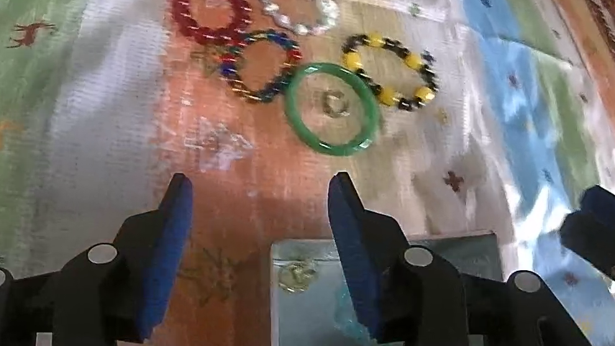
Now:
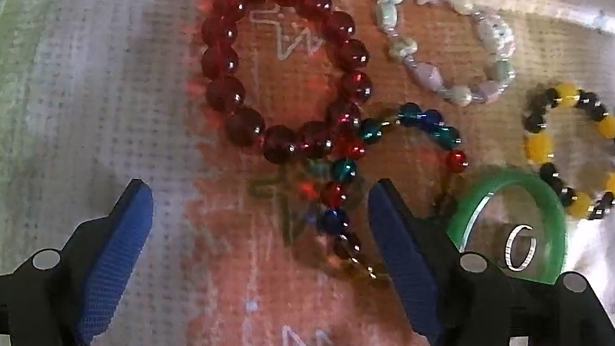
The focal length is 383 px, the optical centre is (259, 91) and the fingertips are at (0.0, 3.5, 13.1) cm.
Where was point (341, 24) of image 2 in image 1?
out of view
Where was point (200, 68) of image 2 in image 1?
[170, 6]
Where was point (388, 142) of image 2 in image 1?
[259, 44]
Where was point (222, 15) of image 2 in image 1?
out of view
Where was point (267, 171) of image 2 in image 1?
[198, 48]
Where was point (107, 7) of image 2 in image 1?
out of view
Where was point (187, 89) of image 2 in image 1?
[164, 13]
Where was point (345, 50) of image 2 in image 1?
[240, 6]
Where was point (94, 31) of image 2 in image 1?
out of view
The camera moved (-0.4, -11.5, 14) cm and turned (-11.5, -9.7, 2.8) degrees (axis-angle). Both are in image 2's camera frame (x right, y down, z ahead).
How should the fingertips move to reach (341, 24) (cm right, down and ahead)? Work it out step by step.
Match in image 1: out of view, so can't triangulate
Estimated depth ≈ 14.9 cm
Right of the camera = (x - centre x) × depth / focal length = (341 - 259) × 14.9 / 383 = 3.2 cm
Down from the camera = (y - centre y) × depth / focal length = (24 - 91) × 14.9 / 383 = -2.6 cm
From the fingertips = (right, down, depth) - fingertips = (3.2, -2.6, 14.9) - (0.0, 3.5, 13.1) = (3.2, -6.1, 1.8) cm
If I closed now, would that point be between the fingertips? no
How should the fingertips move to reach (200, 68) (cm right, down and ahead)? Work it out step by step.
Match in image 1: (170, 6)
Lens distortion: small
Corrected for the turn = (170, 6) rotated by (11.5, 9.7, -2.8) degrees = (227, -73)
Parallax in y = -73 - 68 = -141 px
Pixels from centre = -73 - 91 = -164 px
Depth = (focal length × move down - pixels from centre × move ahead) / parallax = (383 × (-11.5) - (-164) × 14) / (-141) = (-4404.5 - (-2296)) / (-141) = -2108.5 / (-141) = 15.0 cm
Right of the camera = (x - centre x) × depth / focal length = (200 - 259) × 15.0 / 383 = -2.3 cm
Down from the camera = (y - centre y) × depth / focal length = (68 - 91) × 15.0 / 383 = -0.9 cm
From the fingertips = (right, down, depth) - fingertips = (-2.3, -0.9, 15.0) - (0.0, 3.5, 13.1) = (-2.3, -4.4, 1.9) cm
If I closed now, would that point be between the fingertips? no
